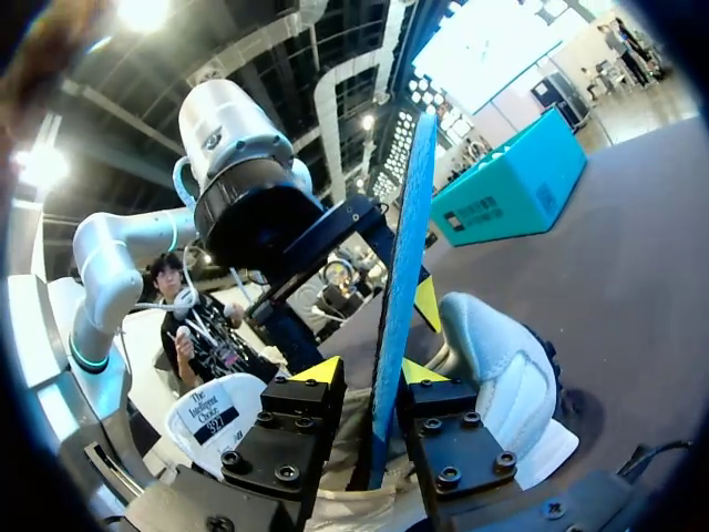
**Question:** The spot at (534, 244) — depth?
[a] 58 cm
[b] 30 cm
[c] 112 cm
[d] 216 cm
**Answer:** [b]

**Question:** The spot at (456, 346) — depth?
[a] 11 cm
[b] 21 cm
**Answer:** [a]

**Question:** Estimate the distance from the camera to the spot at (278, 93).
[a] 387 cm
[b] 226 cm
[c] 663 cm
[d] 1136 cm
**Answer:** [a]

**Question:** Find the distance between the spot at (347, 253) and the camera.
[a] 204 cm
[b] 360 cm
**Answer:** [b]

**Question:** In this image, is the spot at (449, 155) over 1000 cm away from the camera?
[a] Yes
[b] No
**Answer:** [b]

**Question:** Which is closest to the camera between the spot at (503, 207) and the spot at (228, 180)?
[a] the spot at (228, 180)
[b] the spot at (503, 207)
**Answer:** [a]

